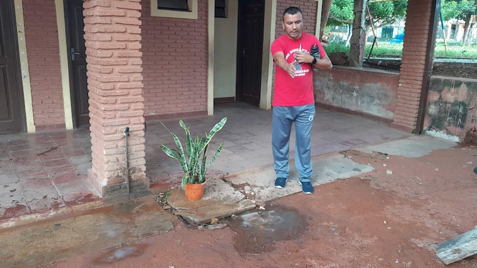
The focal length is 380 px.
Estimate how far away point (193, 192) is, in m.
3.877
